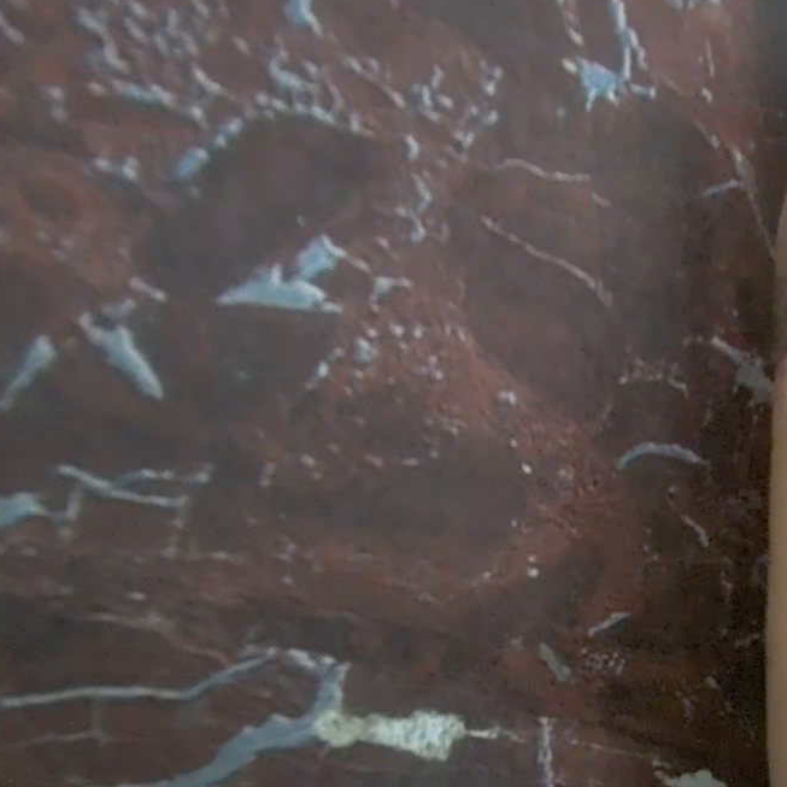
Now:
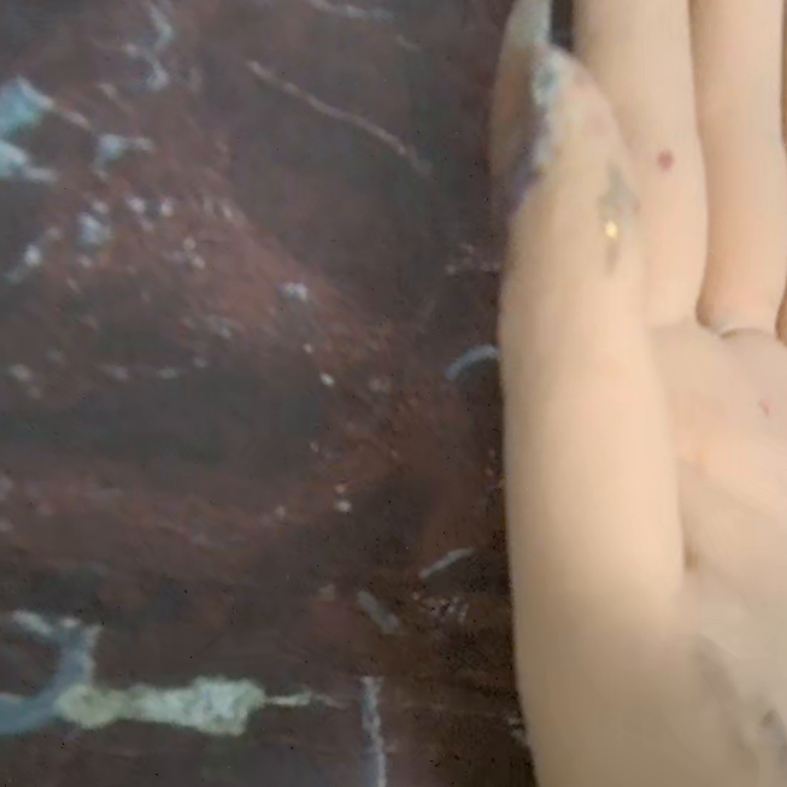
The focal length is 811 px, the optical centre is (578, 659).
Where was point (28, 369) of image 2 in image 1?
[313, 457]
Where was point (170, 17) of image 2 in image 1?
[430, 185]
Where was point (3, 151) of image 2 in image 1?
[308, 290]
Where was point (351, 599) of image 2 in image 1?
[534, 651]
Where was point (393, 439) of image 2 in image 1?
[573, 518]
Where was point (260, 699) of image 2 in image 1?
[462, 731]
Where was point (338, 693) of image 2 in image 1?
[520, 730]
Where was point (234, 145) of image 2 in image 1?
[469, 282]
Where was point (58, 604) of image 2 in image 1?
[321, 645]
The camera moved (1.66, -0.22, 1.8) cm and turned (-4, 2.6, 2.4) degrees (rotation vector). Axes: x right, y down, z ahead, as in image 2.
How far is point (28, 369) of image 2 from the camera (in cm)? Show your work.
Match in image 1: (313, 457)
Lens distortion: small, but non-square pixels can throw off triangulation
Depth ~ 8.4 cm
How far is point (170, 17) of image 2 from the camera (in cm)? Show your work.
Match in image 1: (430, 185)
Lens distortion: small, but non-square pixels can throw off triangulation
Depth ~ 8.9 cm
